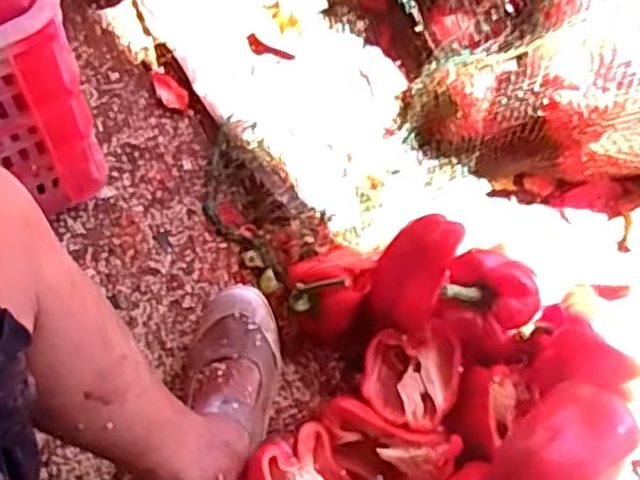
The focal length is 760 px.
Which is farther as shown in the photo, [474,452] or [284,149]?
[284,149]

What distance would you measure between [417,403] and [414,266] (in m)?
0.127

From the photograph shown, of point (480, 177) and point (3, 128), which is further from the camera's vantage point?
point (480, 177)

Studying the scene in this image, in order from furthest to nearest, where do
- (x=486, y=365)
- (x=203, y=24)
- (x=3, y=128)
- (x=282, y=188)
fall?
(x=203, y=24), (x=282, y=188), (x=486, y=365), (x=3, y=128)

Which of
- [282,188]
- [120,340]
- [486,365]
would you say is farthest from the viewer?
[282,188]

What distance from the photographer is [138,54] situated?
0.877 m

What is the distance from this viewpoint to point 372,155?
829 mm

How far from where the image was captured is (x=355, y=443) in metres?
0.704

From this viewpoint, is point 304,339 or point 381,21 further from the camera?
point 381,21

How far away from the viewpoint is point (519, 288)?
66.1 centimetres

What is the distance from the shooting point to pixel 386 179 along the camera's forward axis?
820 millimetres

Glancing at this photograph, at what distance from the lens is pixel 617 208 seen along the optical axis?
0.844 m

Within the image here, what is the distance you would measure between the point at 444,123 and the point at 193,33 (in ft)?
0.996

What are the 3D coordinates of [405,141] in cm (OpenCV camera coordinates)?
(8.9, -10.3, 83.5)

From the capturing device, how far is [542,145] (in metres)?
0.791

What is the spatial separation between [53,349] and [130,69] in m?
0.514

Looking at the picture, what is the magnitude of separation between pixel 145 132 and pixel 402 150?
0.931ft

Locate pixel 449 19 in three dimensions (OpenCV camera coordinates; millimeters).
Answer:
(133, -229, 838)

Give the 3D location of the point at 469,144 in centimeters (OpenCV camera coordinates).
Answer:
(15.2, -9.7, 81.2)

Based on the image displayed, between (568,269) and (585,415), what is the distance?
23.5 centimetres

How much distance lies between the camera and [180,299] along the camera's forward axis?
2.552 ft

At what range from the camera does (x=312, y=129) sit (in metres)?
0.839

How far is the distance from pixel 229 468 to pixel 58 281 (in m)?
0.268
